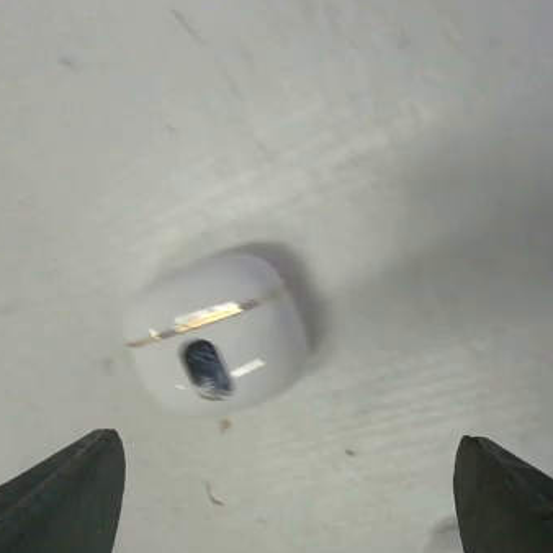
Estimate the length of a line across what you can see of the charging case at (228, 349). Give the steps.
Actual size ~ 4.8 cm
Opposite edges: (191, 261), (252, 406)
Size in the image = sqrt((252 - 191)**2 + (406 - 261)**2) = 157 px
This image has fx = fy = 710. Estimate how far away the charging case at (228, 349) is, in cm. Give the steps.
Distance from the camera = focal length * actual size / size in the image = 710 * 4.8 / 157 = 21.7 cm
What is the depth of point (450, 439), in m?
0.219
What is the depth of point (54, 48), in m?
0.214
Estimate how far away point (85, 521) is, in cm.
12.3
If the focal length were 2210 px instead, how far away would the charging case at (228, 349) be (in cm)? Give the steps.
Distance from the camera = focal length * actual size / size in the image = 2210 * 4.8 / 157 = 67.6 cm
